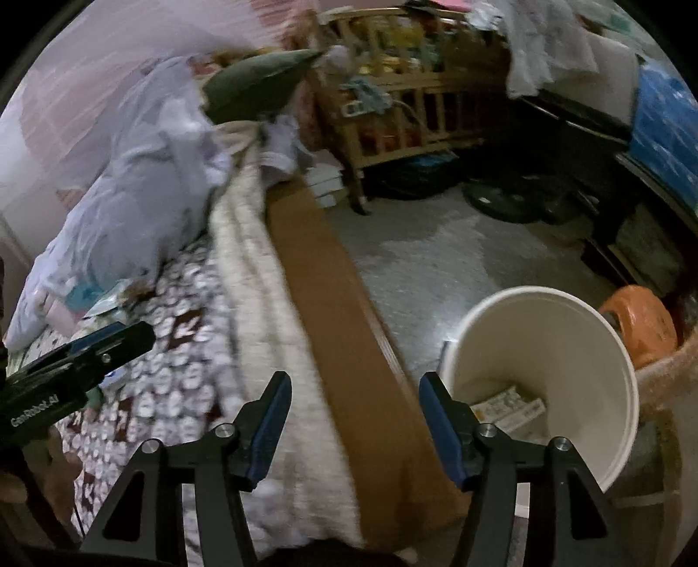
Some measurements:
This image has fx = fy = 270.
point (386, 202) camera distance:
107.2 cm
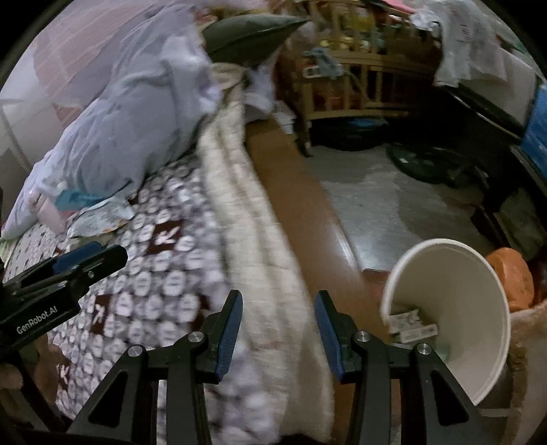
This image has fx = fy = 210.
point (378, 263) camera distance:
64.5 cm
